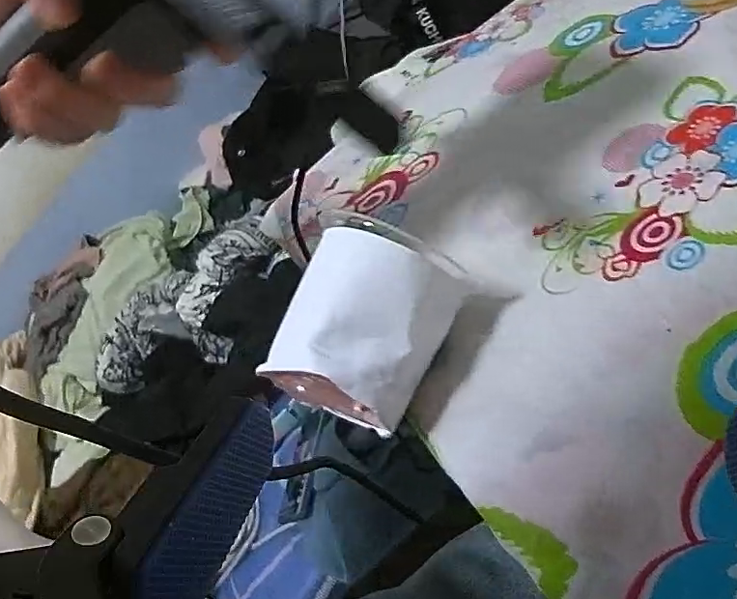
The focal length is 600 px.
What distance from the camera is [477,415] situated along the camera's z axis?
0.225 m

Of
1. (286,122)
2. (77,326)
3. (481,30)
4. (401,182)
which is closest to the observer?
(401,182)

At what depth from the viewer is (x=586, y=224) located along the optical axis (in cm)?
25.2

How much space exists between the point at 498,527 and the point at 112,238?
1290 mm

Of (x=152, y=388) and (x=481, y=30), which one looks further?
(x=152, y=388)

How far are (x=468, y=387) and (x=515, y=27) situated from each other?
14.12 inches

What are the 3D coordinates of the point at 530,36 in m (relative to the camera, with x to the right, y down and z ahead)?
(0.124, -0.211, 0.430)

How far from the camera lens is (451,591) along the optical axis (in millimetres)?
353

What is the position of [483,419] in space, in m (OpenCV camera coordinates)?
(0.043, 0.046, 0.221)

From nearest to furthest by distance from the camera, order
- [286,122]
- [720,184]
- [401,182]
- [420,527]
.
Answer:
[720,184], [401,182], [420,527], [286,122]

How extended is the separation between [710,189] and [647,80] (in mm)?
112

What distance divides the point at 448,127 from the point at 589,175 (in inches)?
6.10

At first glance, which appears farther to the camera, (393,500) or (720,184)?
(393,500)

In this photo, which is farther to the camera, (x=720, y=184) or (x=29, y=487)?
(x=29, y=487)

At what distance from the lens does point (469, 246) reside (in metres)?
0.297

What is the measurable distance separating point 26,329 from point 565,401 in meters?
1.330

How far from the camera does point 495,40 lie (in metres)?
0.467

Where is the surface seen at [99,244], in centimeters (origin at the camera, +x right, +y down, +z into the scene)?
(-63.7, -11.1, 129.5)

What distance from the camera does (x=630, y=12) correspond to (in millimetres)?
360

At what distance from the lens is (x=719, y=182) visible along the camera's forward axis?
0.702ft

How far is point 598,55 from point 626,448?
0.279m

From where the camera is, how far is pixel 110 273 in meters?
1.192

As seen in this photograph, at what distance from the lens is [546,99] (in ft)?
1.143
